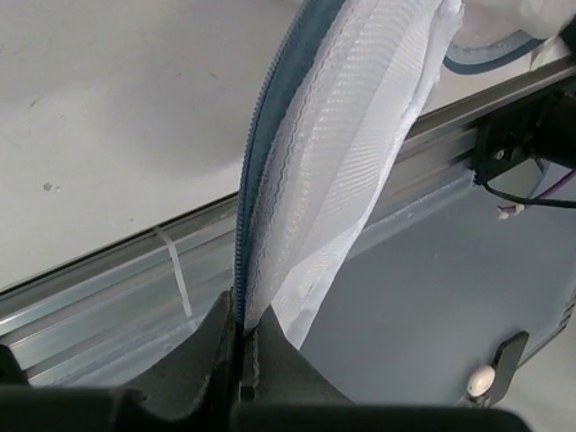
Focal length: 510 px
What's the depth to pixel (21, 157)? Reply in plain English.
The depth is 23.3 cm.
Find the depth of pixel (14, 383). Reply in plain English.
About 26.9 cm.
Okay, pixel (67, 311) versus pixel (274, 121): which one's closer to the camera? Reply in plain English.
pixel (274, 121)
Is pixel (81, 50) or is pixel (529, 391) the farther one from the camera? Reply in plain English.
Pixel (529, 391) sits farther back.
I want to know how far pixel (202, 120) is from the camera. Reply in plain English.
Depth: 28.5 cm.
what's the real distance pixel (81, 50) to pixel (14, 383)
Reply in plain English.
Just about 18.4 cm.
